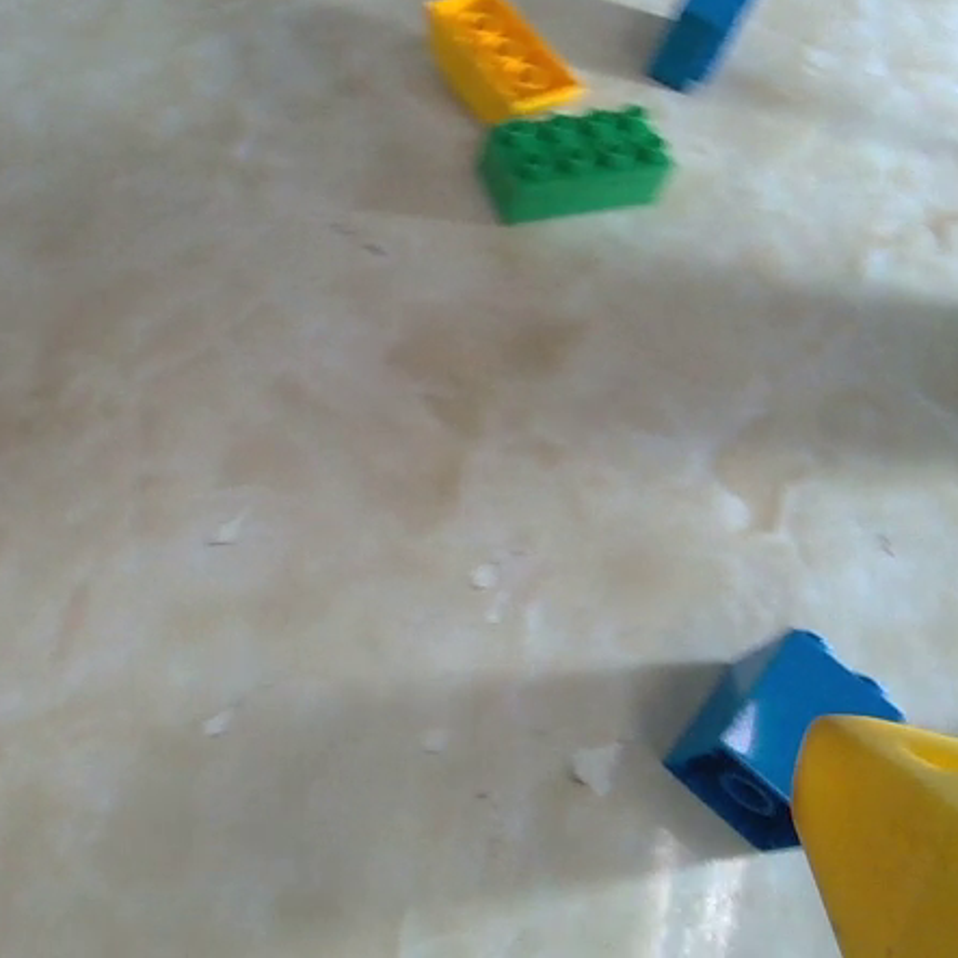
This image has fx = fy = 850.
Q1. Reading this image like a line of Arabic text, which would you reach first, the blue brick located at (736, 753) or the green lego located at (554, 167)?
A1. the blue brick

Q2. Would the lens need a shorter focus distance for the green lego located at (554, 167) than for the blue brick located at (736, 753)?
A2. no

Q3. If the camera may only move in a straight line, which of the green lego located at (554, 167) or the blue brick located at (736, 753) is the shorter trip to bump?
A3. the blue brick

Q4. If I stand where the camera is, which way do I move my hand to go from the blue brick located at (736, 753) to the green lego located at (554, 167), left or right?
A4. left

